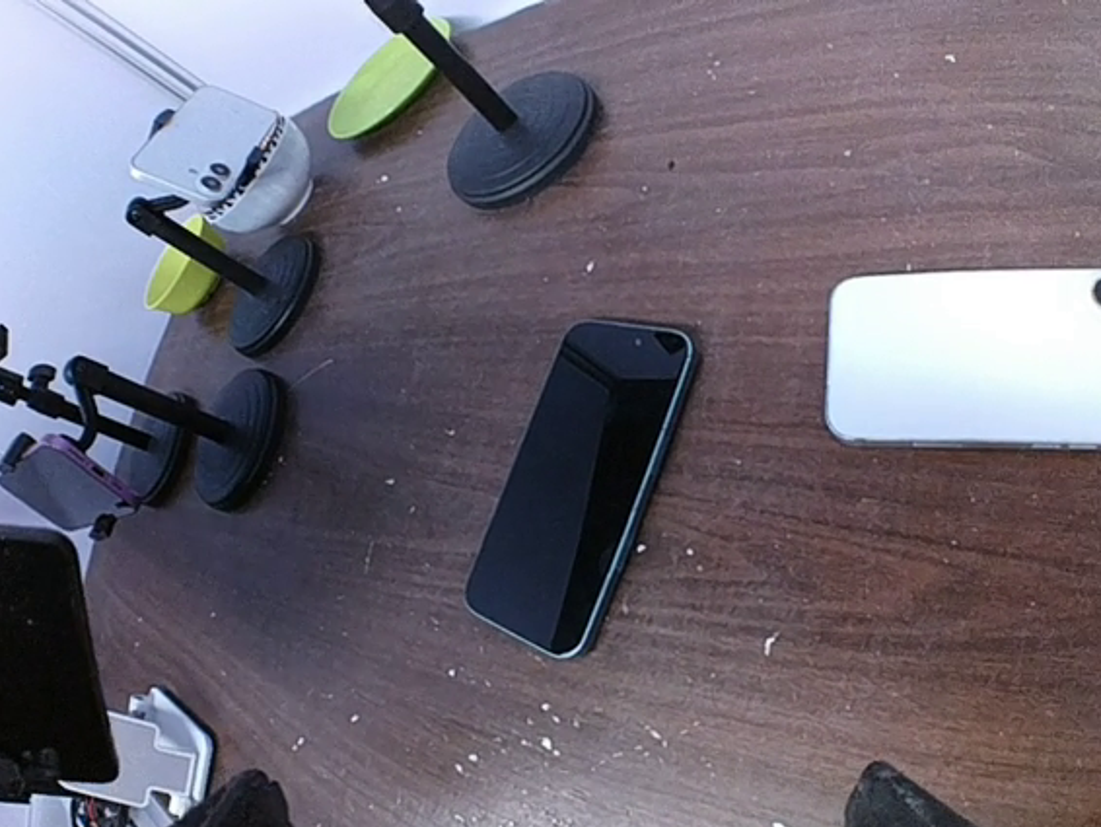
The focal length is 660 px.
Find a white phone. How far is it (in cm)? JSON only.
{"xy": [1022, 359], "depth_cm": 19.6}
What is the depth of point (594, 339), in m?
0.302
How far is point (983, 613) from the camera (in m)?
0.186
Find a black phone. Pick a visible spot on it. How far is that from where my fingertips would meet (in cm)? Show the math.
Where the fingertips would meet: at (564, 815), depth ≈ 9.2 cm
Black phone: at (572, 504), depth ≈ 28.2 cm
Forward = object depth - fingertip depth = 28.2 - 9.2 = 19.0 cm
Right of the fingertips ≈ 0.7 cm
Down from the fingertips ≈ -3.6 cm
Distance = sqrt(forward^2 + right^2 + down^2) = sqrt(19.0^2 + 0.7^2 + (-3.6)^2) = 19.4 cm
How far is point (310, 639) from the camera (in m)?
0.360
